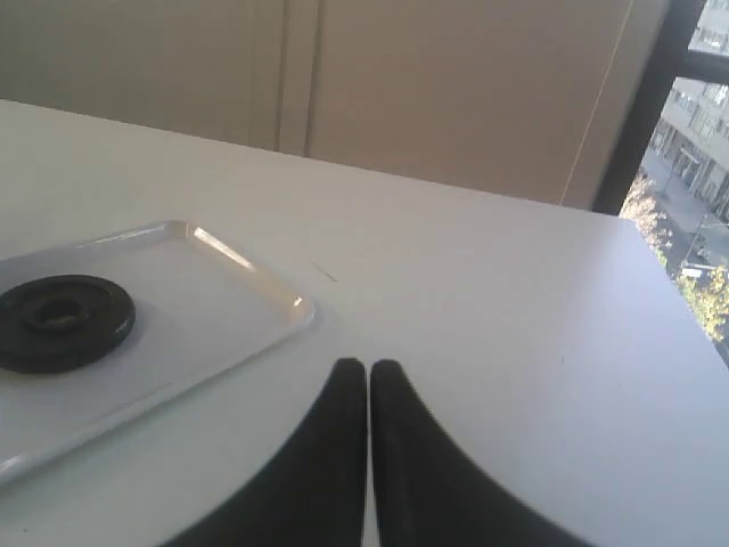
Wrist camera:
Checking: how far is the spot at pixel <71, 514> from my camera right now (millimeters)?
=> 270 mm
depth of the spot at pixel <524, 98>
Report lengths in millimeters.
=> 932 mm
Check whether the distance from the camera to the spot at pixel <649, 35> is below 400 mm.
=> Nope
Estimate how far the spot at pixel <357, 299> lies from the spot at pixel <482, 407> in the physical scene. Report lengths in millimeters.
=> 139 mm
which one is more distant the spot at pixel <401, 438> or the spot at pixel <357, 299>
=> The spot at pixel <357, 299>
